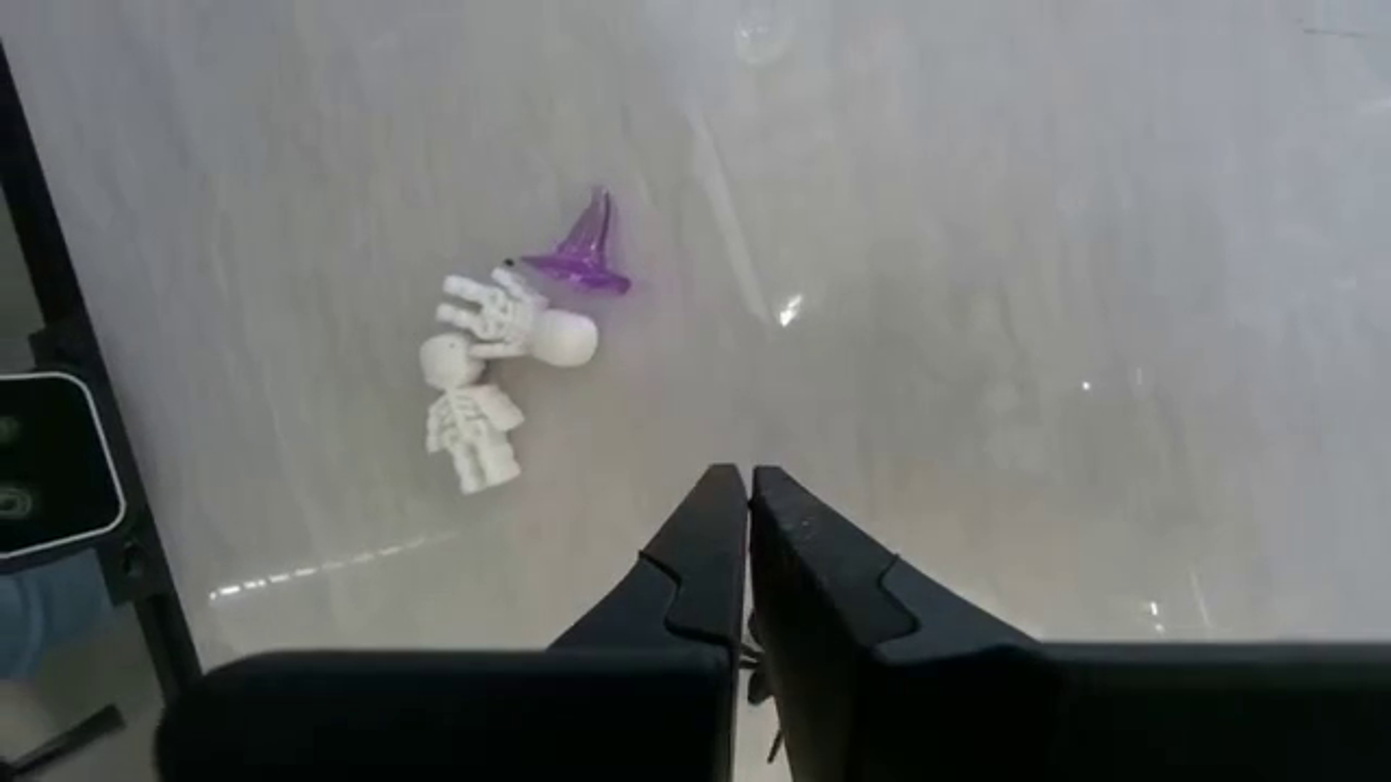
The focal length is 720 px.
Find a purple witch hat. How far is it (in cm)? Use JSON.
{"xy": [587, 246], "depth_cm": 15.2}
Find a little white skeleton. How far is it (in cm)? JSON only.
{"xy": [472, 413], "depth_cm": 15.5}
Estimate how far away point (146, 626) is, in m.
0.19
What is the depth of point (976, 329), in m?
0.14
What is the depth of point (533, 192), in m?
0.15
